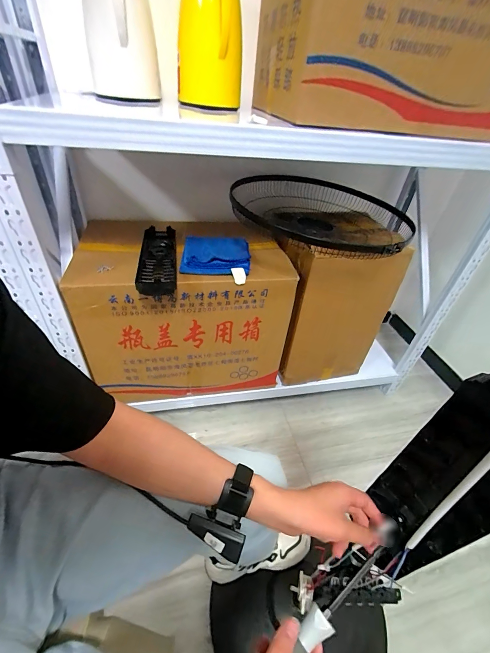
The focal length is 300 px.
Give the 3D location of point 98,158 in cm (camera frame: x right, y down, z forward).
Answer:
(-44.0, -50.5, 89.7)

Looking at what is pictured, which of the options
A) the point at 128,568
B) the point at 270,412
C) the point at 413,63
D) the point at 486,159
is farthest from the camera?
the point at 270,412

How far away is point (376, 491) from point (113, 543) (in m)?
0.333

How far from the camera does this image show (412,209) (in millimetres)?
1122

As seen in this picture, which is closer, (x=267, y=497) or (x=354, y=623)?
(x=267, y=497)

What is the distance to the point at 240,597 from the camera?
735 mm

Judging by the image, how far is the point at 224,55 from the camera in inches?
26.90

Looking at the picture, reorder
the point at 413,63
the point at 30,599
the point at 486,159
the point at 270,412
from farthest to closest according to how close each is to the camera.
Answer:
the point at 270,412
the point at 486,159
the point at 413,63
the point at 30,599

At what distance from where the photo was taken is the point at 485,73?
0.576 metres

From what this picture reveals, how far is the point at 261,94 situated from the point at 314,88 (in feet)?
1.012

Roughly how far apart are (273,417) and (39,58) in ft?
4.114

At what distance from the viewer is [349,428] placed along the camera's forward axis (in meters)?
1.125

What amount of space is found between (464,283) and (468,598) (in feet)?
2.794

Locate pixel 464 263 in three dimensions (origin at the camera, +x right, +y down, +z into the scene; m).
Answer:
(0.664, -0.192, 0.904)

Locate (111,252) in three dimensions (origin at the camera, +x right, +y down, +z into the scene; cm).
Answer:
(-36.1, -20.0, 80.6)

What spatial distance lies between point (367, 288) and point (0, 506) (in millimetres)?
887

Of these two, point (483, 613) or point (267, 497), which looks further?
point (483, 613)

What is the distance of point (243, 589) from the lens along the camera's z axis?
745 mm

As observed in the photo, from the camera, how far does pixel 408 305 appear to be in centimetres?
155.3

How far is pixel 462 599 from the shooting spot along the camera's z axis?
76.5 centimetres

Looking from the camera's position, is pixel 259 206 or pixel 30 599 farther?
pixel 259 206

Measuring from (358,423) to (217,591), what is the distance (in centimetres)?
70.8

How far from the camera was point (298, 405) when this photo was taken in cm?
122.4
